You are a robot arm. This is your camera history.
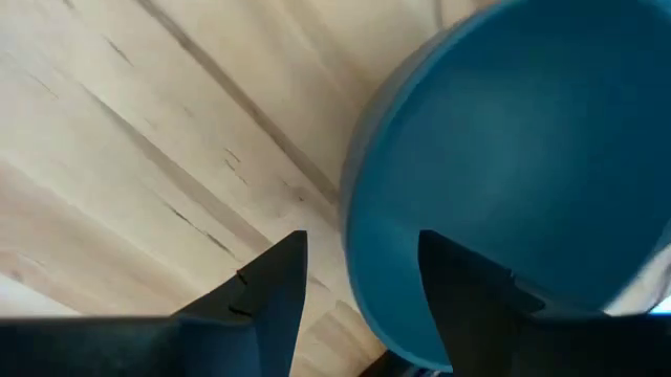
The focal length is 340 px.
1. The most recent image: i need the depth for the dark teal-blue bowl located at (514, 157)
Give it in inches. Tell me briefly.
It's about 7.4 inches away.
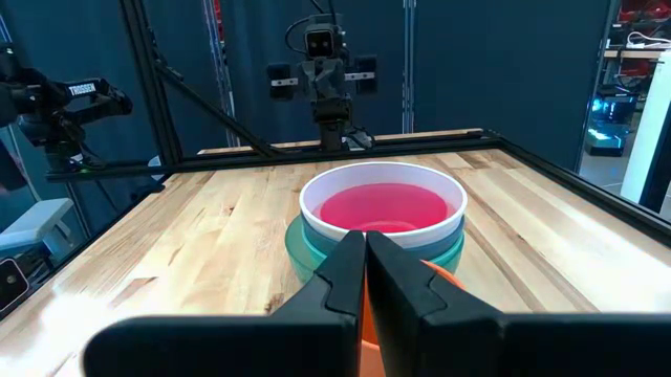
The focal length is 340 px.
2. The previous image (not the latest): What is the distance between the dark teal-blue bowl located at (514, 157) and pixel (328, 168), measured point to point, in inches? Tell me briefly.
4.0 inches or so.
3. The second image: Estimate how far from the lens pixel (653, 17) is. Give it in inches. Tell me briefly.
112.0 inches, roughly.
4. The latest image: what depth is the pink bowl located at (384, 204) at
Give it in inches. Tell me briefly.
14.9 inches.
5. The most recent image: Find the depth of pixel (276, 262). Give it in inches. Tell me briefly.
16.4 inches, roughly.
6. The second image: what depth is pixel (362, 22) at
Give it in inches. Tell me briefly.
The camera is 57.6 inches from pixel (362, 22).
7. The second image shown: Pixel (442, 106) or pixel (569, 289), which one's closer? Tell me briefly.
I'd say pixel (569, 289).
